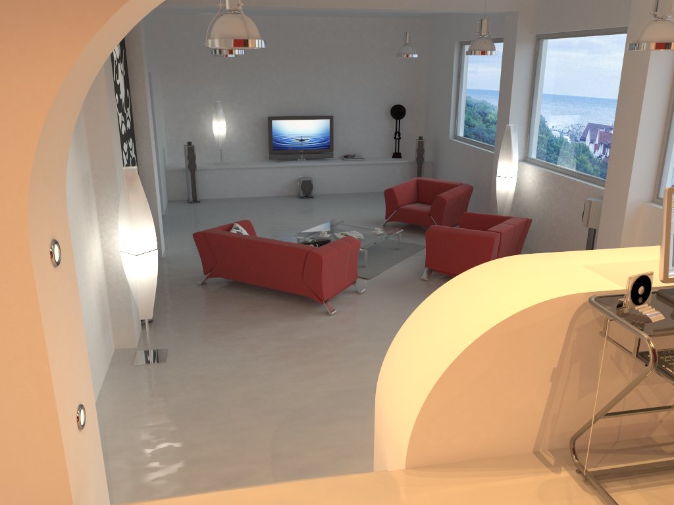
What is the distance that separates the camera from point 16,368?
200cm

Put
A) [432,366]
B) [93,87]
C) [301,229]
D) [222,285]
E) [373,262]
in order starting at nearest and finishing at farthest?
[432,366] < [93,87] < [222,285] < [373,262] < [301,229]

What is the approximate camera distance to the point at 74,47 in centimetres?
173

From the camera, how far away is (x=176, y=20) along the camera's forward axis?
11.3 m

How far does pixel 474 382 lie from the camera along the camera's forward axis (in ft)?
7.80

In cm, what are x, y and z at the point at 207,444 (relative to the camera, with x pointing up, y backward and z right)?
(-139, -420, -93)

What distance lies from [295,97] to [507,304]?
10.4m

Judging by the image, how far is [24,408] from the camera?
6.71 feet

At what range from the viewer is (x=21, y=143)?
5.85 feet

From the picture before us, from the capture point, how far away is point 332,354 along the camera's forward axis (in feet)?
18.1

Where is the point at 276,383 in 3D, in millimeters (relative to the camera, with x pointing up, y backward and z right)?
(-1125, -5001, -522)

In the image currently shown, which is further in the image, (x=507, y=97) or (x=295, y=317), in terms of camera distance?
(x=507, y=97)

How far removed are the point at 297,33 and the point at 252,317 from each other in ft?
24.5

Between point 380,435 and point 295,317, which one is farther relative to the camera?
point 295,317

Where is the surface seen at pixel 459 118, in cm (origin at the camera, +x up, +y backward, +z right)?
(259, -1122, 236)

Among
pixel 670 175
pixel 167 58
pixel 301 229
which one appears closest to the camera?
pixel 670 175

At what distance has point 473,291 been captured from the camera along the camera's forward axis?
259 centimetres

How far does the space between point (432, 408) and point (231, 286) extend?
5.10 m

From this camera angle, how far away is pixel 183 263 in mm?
7999

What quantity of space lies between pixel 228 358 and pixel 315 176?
7168 mm

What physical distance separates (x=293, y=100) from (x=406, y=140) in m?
2.62

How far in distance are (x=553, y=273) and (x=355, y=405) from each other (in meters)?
2.55

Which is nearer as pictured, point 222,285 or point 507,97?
point 222,285
